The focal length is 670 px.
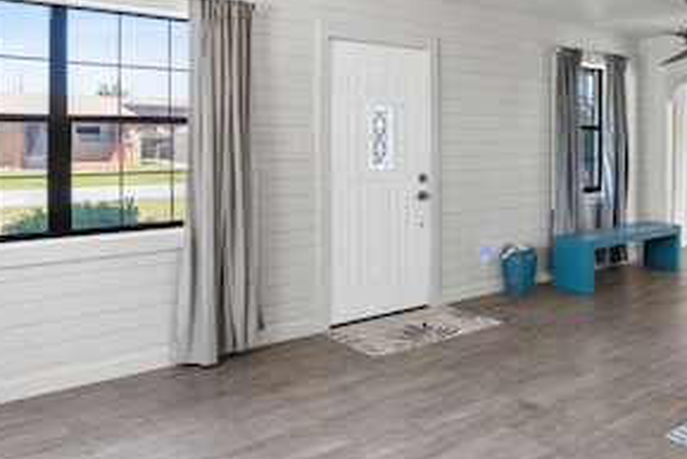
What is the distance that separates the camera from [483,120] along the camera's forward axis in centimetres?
571

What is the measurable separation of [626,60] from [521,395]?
4.58m

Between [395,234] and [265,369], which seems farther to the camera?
[395,234]

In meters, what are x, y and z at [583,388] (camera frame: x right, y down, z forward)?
(1.36, 0.88, 3.74)

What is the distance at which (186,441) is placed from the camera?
341 cm

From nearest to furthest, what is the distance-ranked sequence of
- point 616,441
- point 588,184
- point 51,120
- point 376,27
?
point 616,441 → point 51,120 → point 376,27 → point 588,184

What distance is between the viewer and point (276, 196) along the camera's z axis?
4.72 m

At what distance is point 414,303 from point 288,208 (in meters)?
1.40

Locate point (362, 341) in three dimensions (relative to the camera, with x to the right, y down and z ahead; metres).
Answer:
(0.16, 0.74, 4.77)

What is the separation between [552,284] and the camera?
623 cm

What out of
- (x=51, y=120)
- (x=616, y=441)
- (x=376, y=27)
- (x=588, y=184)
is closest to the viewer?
(x=616, y=441)

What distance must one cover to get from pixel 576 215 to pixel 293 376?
351 cm

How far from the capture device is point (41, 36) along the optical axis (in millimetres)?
4011

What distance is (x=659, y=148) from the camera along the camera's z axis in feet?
23.4

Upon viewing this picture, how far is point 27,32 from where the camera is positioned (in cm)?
398

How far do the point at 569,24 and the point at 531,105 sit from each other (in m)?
0.99

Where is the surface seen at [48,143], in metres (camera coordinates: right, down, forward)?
(-1.65, -0.52, 4.10)

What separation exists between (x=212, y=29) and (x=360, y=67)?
3.95 ft

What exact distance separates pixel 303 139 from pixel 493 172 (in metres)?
1.95

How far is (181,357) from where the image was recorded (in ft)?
14.5

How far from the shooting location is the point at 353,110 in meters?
4.98

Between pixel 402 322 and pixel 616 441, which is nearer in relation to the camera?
pixel 616 441

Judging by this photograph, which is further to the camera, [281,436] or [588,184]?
[588,184]
